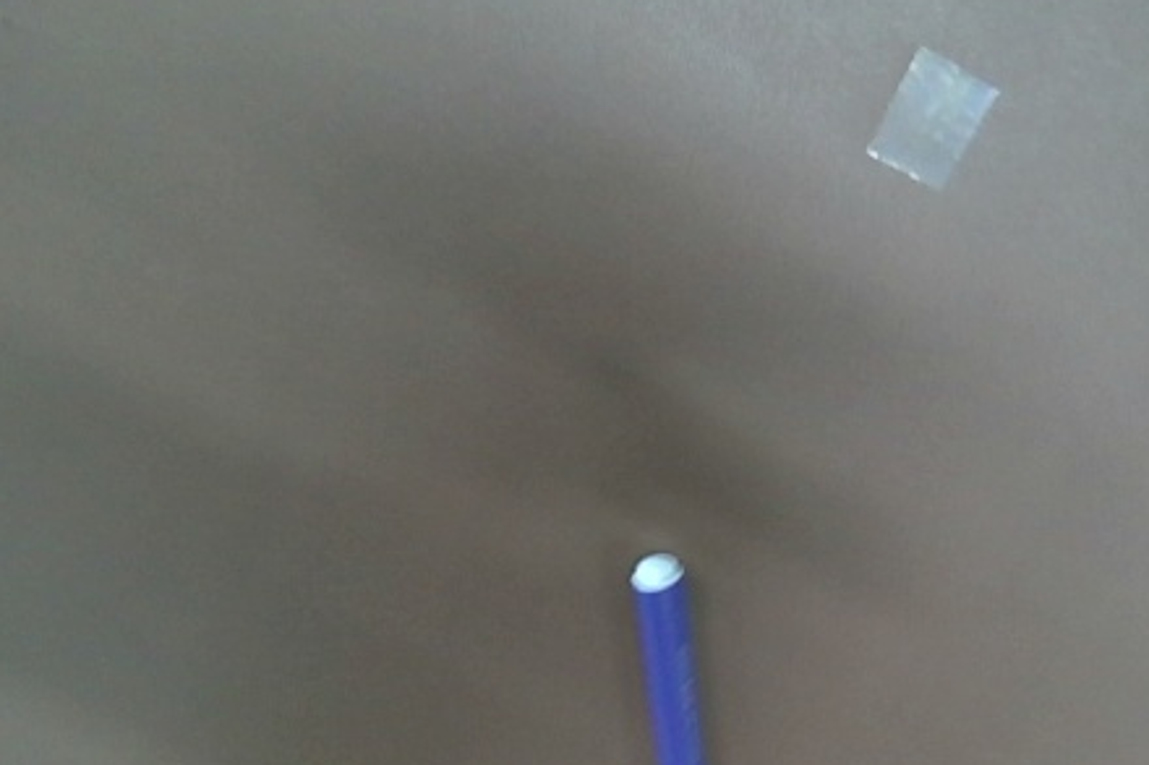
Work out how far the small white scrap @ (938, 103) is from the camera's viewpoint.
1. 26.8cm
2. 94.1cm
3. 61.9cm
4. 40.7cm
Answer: 1. 26.8cm
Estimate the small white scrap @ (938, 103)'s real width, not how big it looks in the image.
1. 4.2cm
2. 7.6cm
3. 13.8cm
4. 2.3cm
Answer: 4. 2.3cm
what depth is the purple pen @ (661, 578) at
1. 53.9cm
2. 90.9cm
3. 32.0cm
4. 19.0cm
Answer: 3. 32.0cm
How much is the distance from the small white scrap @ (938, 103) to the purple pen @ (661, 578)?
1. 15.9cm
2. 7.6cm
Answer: 1. 15.9cm
